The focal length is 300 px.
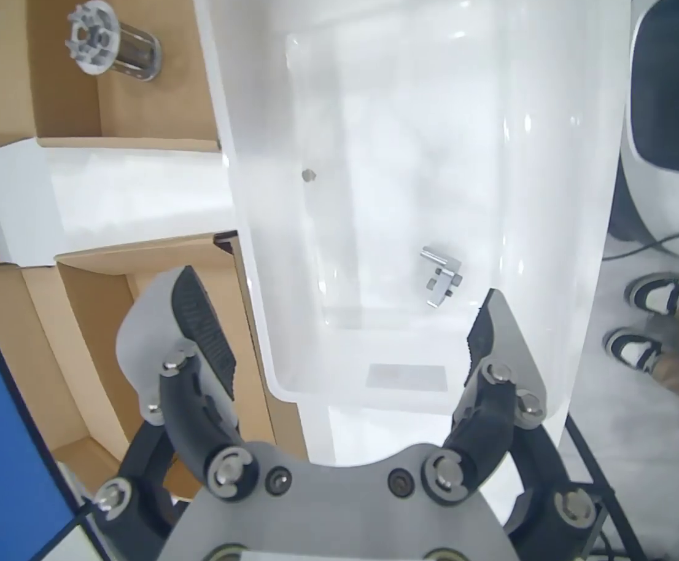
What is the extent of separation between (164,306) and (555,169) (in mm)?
267

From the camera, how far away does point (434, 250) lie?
0.844ft

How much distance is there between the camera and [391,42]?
0.703ft

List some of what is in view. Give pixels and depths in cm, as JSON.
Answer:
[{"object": "small metal bracket", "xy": [442, 277], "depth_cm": 25.0}, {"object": "tray", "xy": [404, 75], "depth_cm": 22.0}, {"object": "toothed hub", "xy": [110, 45], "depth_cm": 20.7}, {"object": "tiny nut", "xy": [307, 175], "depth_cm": 26.2}]

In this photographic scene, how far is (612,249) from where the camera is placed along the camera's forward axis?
0.80m

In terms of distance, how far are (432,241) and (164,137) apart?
0.28 metres

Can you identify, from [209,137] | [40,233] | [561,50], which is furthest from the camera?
[40,233]

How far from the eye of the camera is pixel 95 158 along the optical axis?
30.8cm

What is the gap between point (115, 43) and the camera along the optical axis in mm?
208

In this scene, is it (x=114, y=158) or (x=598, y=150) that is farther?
(x=114, y=158)

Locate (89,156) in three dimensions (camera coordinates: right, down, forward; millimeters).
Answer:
(-283, -141, 308)

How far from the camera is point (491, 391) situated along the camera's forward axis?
81 mm

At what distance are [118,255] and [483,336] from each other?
0.31 meters

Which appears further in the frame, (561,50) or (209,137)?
(209,137)

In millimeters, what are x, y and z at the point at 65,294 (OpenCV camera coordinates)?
(-302, 16, 302)

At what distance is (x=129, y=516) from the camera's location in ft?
0.20

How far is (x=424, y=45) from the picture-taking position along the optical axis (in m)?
0.21

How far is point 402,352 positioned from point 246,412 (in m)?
0.23
